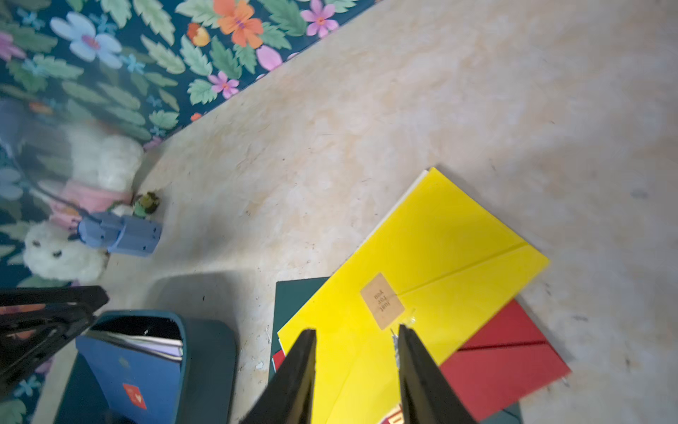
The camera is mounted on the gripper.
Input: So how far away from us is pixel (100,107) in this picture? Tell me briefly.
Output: Roughly 55.5 cm from the viewpoint.
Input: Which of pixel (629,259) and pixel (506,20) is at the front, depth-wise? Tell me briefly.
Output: Looks like pixel (629,259).
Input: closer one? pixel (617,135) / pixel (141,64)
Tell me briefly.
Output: The nearer one is pixel (617,135).
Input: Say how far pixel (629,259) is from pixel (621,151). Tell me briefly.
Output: They're about 7.3 cm apart.
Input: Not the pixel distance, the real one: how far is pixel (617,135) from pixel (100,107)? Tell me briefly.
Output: It's about 88.4 cm.
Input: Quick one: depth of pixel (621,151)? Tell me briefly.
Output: Depth: 16.9 cm.
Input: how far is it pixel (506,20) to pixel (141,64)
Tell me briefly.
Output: About 62.8 cm.
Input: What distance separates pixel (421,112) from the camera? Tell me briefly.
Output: It's roughly 25.9 cm from the lens.
